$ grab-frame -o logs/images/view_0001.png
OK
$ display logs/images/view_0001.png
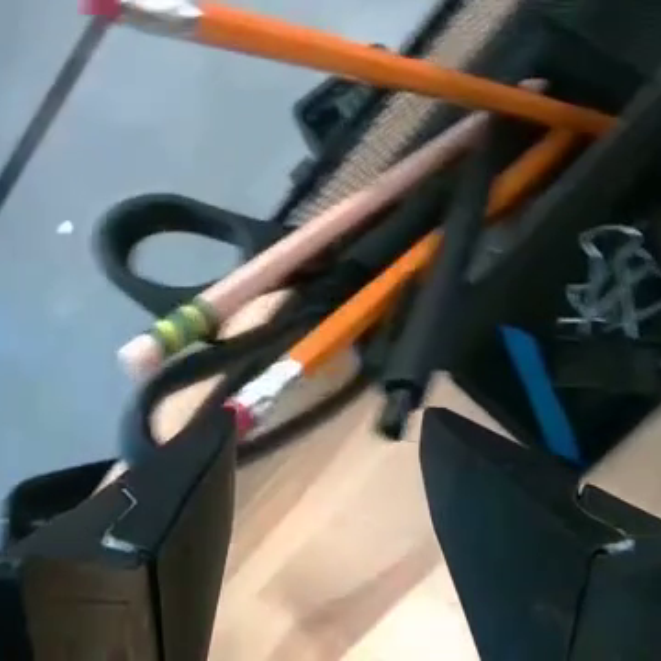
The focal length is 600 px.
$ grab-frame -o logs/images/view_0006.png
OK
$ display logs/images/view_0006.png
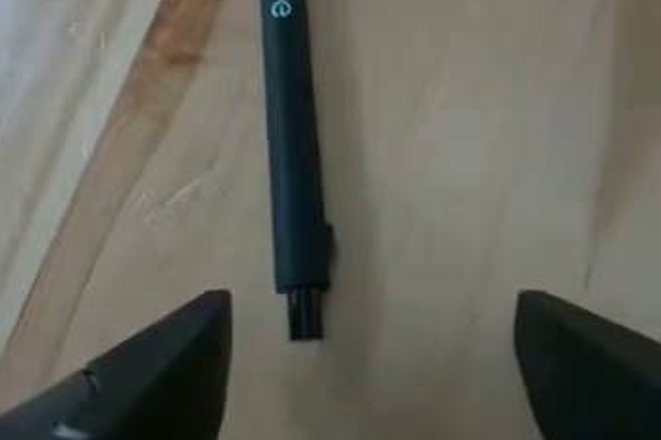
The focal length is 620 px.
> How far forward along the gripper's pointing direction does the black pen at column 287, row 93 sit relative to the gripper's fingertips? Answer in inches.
1.4 inches
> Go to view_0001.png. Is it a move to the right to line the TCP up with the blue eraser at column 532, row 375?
Yes
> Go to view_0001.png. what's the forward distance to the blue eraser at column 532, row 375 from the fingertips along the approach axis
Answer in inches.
3.9 inches
